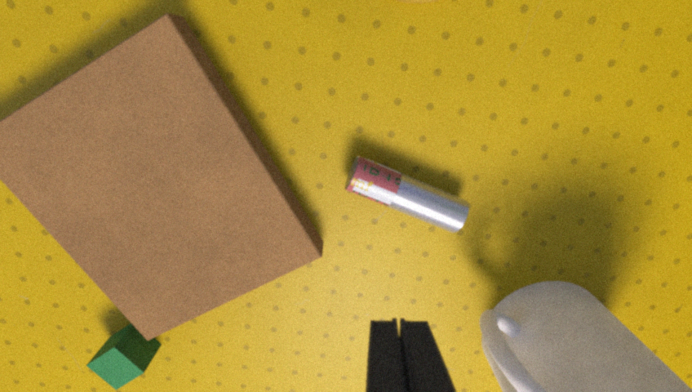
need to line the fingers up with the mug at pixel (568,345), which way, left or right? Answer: right
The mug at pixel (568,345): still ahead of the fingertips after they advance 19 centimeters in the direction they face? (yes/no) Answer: no
